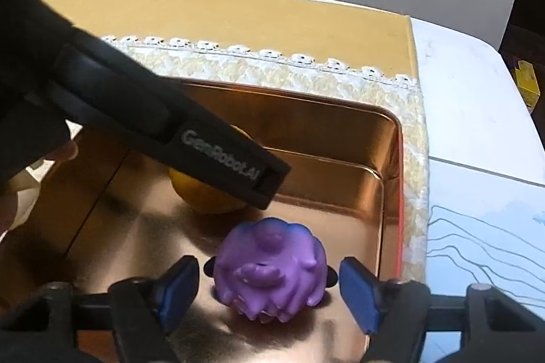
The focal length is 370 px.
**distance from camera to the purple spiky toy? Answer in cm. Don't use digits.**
Fourteen centimetres

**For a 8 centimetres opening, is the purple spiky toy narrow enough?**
Yep

